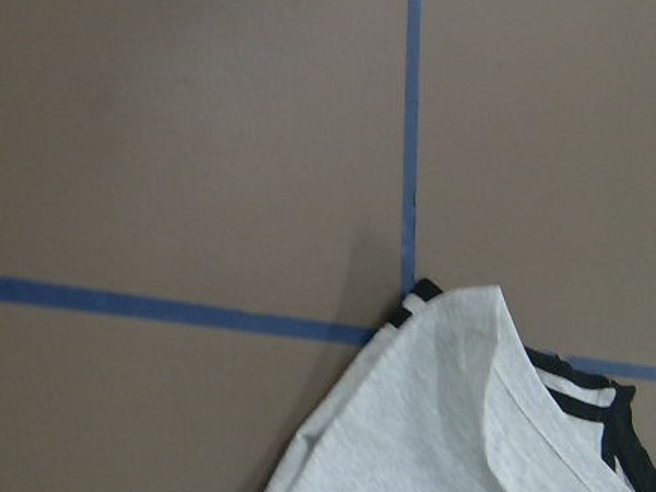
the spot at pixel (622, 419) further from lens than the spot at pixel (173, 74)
Yes
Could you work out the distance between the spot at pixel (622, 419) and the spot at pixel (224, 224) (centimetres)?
Roughly 33.7cm
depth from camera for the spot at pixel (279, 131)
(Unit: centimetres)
Roughly 34.0cm
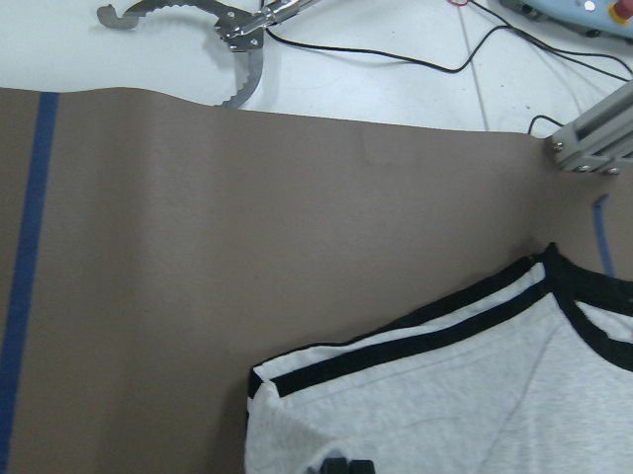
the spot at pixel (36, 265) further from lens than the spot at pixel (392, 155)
No
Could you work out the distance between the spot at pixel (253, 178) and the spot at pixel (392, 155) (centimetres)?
Roughly 10.5cm
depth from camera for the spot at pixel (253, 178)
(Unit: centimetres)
Roughly 29.5cm
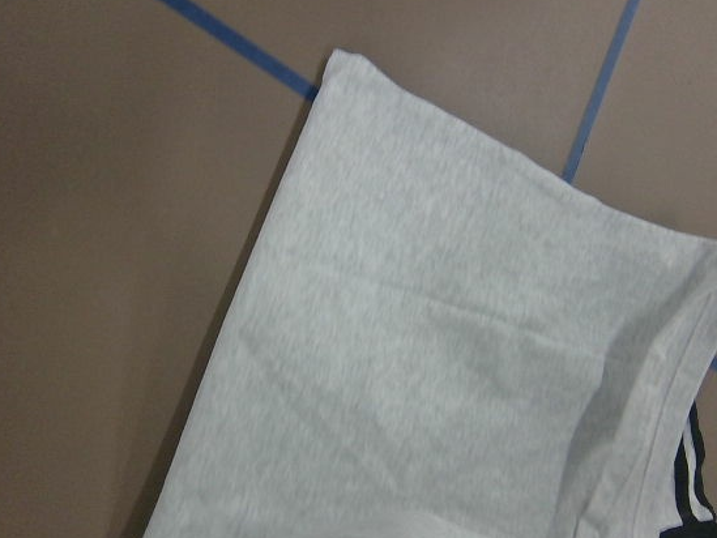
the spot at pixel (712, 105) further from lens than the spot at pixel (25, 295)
Yes
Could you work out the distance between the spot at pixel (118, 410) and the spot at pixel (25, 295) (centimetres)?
Roughly 6.9cm
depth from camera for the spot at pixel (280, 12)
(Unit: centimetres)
Roughly 34.4cm
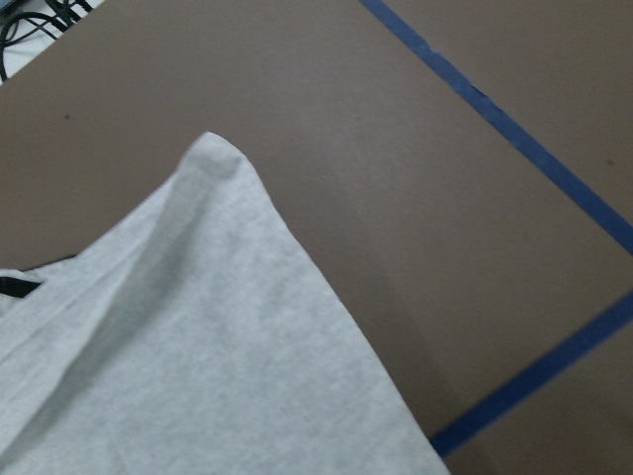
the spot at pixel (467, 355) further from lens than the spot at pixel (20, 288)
No
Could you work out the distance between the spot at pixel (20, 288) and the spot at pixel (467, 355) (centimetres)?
Roughly 27.8cm
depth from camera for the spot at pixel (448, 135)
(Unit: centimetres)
Roughly 25.5cm
